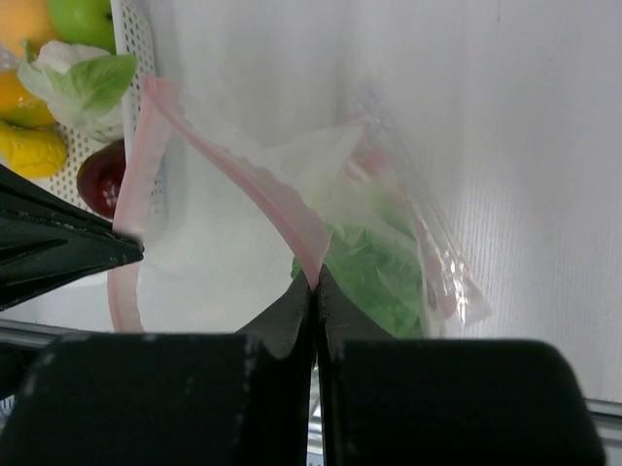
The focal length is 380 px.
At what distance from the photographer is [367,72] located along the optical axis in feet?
1.318

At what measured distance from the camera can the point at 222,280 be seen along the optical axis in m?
0.472

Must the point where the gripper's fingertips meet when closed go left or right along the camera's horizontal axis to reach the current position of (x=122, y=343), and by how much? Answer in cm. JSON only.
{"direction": "left", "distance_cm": 1.7}

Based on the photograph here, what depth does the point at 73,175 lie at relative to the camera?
1.661 feet

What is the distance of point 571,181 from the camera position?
368 millimetres

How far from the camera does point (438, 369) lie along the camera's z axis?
0.033 m

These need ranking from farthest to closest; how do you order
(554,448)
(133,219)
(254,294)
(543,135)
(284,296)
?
1. (254,294)
2. (543,135)
3. (133,219)
4. (284,296)
5. (554,448)

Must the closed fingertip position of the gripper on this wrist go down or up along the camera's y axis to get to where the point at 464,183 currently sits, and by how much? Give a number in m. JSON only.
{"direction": "up", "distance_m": 0.072}

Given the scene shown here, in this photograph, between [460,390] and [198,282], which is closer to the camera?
[460,390]

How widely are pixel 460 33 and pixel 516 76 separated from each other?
0.070 meters

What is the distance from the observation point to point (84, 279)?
1.724ft

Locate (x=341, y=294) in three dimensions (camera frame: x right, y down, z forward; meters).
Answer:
(0.008, 0.017, 0.113)

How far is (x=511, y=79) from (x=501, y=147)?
66mm

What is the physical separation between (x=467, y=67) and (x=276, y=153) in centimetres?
21.9

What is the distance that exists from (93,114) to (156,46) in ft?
0.421

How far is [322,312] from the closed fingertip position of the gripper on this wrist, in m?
0.051

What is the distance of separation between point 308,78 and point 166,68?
17.9cm

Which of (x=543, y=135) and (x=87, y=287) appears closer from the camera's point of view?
(x=543, y=135)

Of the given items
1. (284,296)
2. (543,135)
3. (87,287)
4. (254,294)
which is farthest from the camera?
(87,287)

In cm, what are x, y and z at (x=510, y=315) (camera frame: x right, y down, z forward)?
(20.5, 8.3, 39.6)

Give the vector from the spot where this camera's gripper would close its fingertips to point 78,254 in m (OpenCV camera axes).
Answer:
(-0.121, -0.007, 0.044)

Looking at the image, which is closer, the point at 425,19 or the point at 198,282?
the point at 425,19

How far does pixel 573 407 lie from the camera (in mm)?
31

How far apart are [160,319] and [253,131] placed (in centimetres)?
27.5

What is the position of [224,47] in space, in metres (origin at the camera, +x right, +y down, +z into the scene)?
(-0.105, -0.219, 0.437)

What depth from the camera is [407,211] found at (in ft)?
1.328

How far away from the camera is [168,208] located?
0.476 meters
